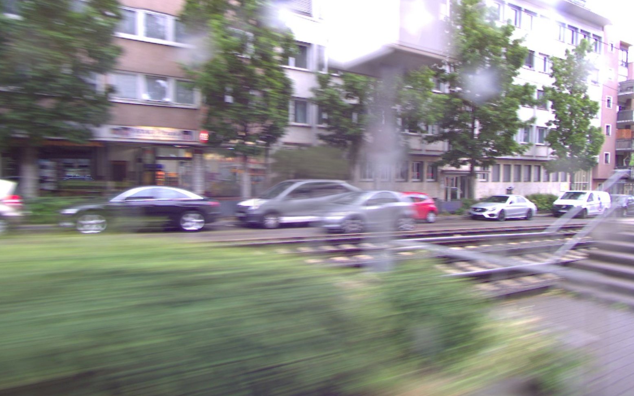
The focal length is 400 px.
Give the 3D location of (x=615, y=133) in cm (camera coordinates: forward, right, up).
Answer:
(4284, 3151, 661)

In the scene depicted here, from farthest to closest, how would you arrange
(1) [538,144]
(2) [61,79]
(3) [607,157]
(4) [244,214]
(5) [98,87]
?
(3) [607,157] → (1) [538,144] → (5) [98,87] → (4) [244,214] → (2) [61,79]

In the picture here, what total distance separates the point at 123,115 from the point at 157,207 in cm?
782

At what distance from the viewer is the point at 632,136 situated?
1723 inches

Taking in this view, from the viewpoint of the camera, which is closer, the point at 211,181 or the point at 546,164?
the point at 211,181

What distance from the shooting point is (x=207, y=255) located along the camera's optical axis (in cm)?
842

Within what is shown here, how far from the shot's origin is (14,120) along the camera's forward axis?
11.9 metres

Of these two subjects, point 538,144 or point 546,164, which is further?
point 538,144

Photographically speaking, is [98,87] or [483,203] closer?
[98,87]

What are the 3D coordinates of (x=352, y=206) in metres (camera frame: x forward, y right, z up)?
(13.61, 1.18, -0.27)

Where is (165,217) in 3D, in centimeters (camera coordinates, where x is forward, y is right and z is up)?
(1243, -474, -57)

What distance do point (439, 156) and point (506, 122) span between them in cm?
431

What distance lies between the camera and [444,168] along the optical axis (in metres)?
29.7

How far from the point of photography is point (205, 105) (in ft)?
61.3

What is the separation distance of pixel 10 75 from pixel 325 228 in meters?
10.7

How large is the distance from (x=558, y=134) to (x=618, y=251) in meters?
31.0

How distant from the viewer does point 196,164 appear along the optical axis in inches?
804

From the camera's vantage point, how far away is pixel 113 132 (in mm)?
17871

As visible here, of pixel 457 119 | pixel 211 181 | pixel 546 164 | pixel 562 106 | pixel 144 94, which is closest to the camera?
pixel 144 94

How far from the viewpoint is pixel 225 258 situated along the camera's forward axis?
7.75 metres

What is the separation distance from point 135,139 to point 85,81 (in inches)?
265

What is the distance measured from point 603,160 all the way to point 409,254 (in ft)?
160

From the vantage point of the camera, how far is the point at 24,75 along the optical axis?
14474mm
